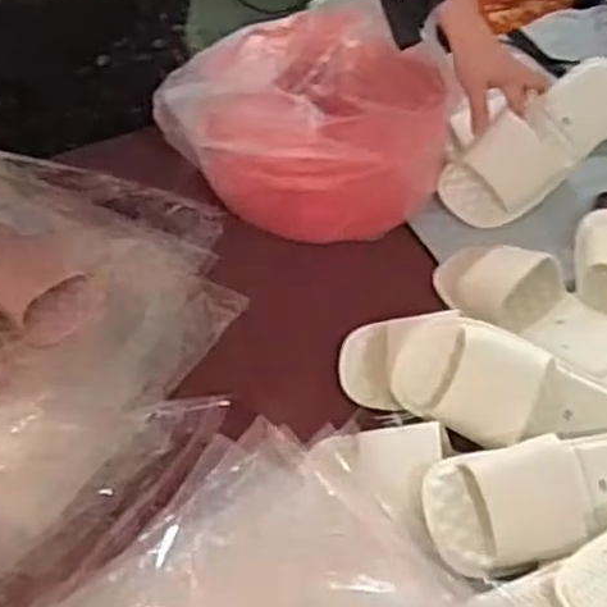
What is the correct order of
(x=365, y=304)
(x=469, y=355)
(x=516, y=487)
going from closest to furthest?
(x=516, y=487)
(x=469, y=355)
(x=365, y=304)

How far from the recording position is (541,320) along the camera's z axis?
0.79m

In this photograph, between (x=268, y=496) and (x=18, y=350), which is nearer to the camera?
(x=268, y=496)

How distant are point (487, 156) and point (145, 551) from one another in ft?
1.72

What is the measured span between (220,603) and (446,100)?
1.806 ft

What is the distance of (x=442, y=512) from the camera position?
66.4 cm

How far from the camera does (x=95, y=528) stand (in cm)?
70.5

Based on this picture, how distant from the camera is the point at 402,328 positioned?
0.79m

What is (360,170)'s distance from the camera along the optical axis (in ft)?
2.74

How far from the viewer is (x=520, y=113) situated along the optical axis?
2.906ft

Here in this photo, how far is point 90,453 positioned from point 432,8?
0.55 meters

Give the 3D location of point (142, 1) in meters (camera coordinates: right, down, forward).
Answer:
(-0.192, -0.361, 1.001)

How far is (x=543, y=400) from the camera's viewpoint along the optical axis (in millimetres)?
735

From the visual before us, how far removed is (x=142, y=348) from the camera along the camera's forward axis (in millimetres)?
797

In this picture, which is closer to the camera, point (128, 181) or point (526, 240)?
point (526, 240)

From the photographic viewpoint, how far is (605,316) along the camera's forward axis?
780 millimetres

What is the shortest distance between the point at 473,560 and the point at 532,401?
14.2 centimetres

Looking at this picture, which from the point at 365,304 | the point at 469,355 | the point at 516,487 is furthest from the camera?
the point at 365,304

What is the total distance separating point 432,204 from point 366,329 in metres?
0.20

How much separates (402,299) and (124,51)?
48.3 centimetres

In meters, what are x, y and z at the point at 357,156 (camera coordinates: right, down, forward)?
(0.054, -0.146, 0.829)

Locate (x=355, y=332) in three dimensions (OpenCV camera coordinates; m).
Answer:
(0.050, 0.028, 0.807)
